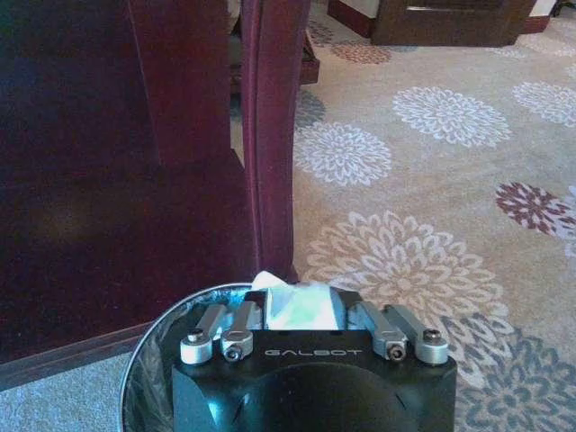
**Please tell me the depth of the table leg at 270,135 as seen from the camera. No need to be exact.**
49cm

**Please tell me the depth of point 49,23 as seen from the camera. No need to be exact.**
60cm

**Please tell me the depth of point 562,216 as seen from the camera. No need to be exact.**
96cm

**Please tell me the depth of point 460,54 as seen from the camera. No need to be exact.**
180cm

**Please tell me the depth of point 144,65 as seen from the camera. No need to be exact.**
69cm

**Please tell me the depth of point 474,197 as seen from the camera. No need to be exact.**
98cm

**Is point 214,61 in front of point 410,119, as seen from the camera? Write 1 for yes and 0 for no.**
1

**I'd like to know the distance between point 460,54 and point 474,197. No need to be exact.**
119cm

